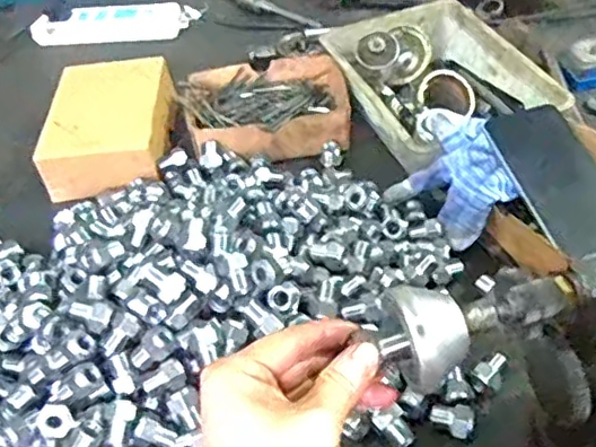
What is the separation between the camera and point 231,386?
317 millimetres

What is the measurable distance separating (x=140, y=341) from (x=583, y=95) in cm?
57.2

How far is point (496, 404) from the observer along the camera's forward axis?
49.0 centimetres

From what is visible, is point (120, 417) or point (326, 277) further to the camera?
point (326, 277)

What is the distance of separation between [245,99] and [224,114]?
0.040m

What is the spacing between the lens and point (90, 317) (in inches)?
19.36

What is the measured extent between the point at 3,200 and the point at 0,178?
4.6 centimetres

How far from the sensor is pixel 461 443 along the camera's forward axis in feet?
1.564

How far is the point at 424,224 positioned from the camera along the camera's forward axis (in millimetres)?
624

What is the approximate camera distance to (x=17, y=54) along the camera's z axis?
3.121 ft

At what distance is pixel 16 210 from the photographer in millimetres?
716

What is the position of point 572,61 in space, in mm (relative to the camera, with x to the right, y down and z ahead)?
(319, -188, 801)

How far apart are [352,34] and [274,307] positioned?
16.57 inches

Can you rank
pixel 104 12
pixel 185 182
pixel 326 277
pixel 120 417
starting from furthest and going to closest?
pixel 104 12, pixel 185 182, pixel 326 277, pixel 120 417

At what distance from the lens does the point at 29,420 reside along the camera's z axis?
490 millimetres

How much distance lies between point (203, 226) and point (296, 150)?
8.50 inches

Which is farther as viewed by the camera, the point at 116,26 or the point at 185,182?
the point at 116,26

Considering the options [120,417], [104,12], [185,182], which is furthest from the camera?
[104,12]

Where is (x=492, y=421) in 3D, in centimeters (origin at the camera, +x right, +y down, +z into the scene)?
(13.5, 13.7, 48.5)

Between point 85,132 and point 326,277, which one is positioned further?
point 85,132

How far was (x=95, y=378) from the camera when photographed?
48.8cm

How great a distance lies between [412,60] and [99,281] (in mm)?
477

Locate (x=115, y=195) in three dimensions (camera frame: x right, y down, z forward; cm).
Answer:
(-18.3, -2.8, 69.7)
